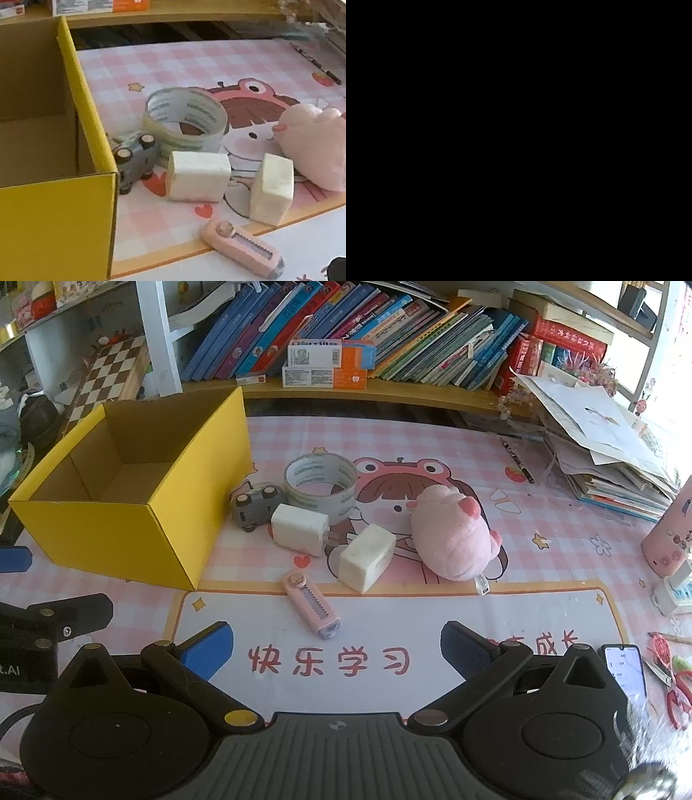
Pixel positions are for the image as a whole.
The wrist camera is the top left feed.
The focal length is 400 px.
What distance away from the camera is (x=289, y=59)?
24.66 inches

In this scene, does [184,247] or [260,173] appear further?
[260,173]

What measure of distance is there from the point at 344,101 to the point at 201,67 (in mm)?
220

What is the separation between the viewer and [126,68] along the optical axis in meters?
0.523

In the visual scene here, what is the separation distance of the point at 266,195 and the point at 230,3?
1.438 ft

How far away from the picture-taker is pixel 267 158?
0.366 metres

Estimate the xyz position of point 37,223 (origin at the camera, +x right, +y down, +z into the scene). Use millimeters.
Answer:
(-77, 47, 216)

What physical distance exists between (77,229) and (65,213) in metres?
0.019

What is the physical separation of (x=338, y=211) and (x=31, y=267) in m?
0.304

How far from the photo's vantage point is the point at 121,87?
0.485m

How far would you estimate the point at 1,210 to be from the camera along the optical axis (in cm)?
19.9

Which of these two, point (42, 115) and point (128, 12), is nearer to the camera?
point (42, 115)

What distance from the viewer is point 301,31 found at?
0.688m

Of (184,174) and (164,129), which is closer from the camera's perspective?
(184,174)

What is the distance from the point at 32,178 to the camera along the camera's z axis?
35.3cm

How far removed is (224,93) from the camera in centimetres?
51.2

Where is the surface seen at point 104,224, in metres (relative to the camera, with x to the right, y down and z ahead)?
(-0.042, 0.051, 0.236)
